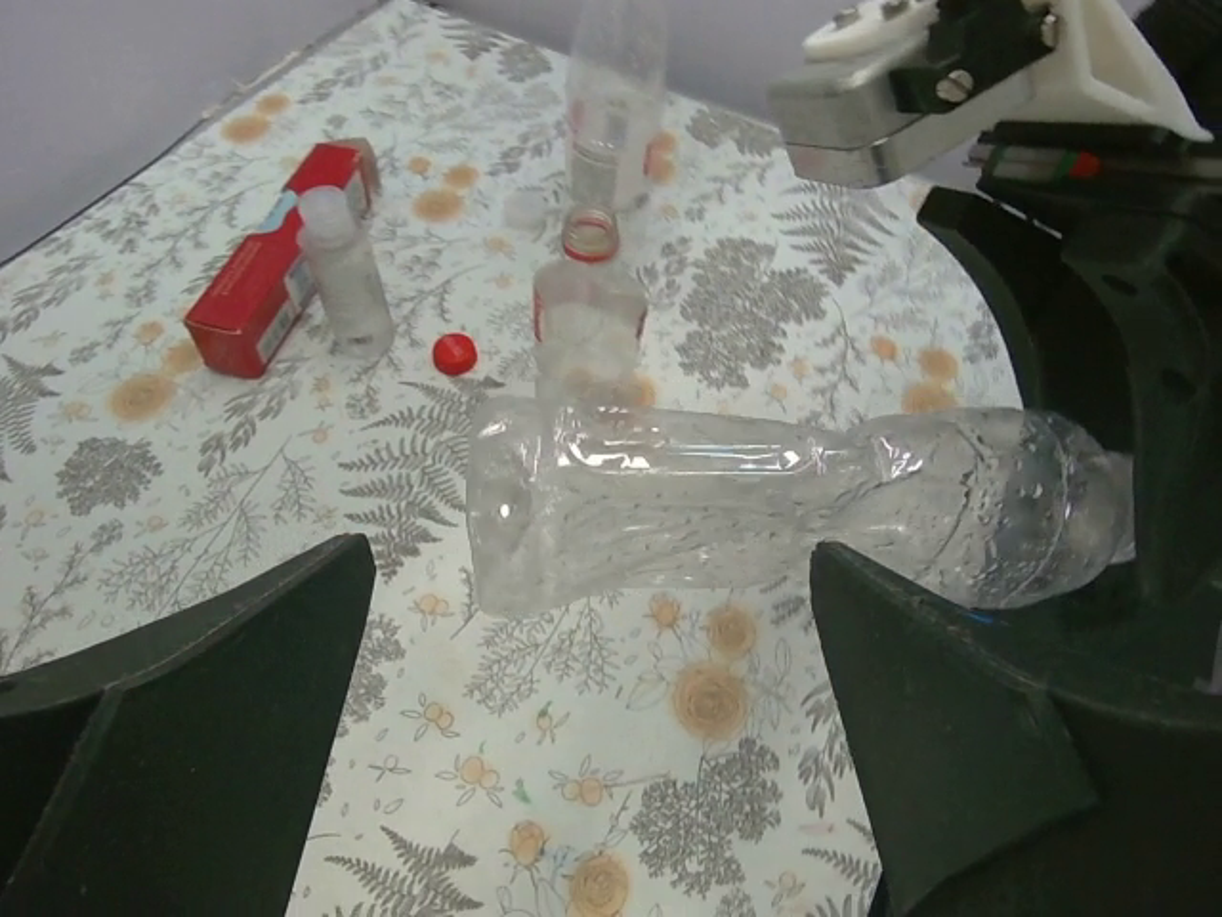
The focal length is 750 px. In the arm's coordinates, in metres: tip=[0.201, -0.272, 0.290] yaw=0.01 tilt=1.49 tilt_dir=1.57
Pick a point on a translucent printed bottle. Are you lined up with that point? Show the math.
Translucent printed bottle: at (592, 304)
Going straight down, the gripper lands at: (561, 814)
Gap right in the image: about 0.007 m
Gap up in the image: about 0.224 m
Image right, in the arm's axes = (cos(yaw), sin(yaw)) = (cos(0.01), sin(0.01)) = (1.000, 0.010)
Image up, in the arm's axes = (-sin(yaw), cos(yaw)) = (-0.010, 1.000)
Move = gap right * image right + gap up * image up = 0.007 * (1.000, 0.010) + 0.224 * (-0.010, 1.000) = (0.005, 0.224) m
Target = tip + move = (0.201, -0.272) + (0.005, 0.224) = (0.206, -0.048) m
Distance to move = sqrt(0.005^2 + 0.224^2) = 0.224 m
Lined up (within 0.02 m)? 0.224 >= 0.02, so no
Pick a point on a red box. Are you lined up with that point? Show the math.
Red box: at (252, 304)
Going straight down, the gripper lands at: (561, 814)
Gap right in the image: about -0.206 m
Gap up in the image: about 0.285 m
Image right, in the arm's axes = (cos(yaw), sin(yaw)) = (cos(0.01), sin(0.01)) = (1.000, 0.010)
Image up, in the arm's axes = (-sin(yaw), cos(yaw)) = (-0.010, 1.000)
Move = gap right * image right + gap up * image up = -0.206 * (1.000, 0.010) + 0.285 * (-0.010, 1.000) = (-0.209, 0.283) m
Target = tip + move = (0.201, -0.272) + (-0.209, 0.283) = (-0.008, 0.011) m
Distance to move = sqrt((-0.209)^2 + 0.283^2) = 0.352 m
Lined up (within 0.02 m)? 0.352 >= 0.02, so no
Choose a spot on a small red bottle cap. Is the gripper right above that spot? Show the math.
Small red bottle cap: at (455, 354)
Going straight down, the gripper lands at: (561, 814)
Gap right in the image: about -0.079 m
Gap up in the image: about 0.280 m
Image right, in the arm's axes = (cos(yaw), sin(yaw)) = (cos(0.01), sin(0.01)) = (1.000, 0.010)
Image up, in the arm's axes = (-sin(yaw), cos(yaw)) = (-0.010, 1.000)
Move = gap right * image right + gap up * image up = -0.079 * (1.000, 0.010) + 0.280 * (-0.010, 1.000) = (-0.082, 0.279) m
Target = tip + move = (0.201, -0.272) + (-0.082, 0.279) = (0.119, 0.007) m
Distance to move = sqrt((-0.082)^2 + 0.279^2) = 0.291 m
Lined up (within 0.02 m)? 0.291 >= 0.02, so no
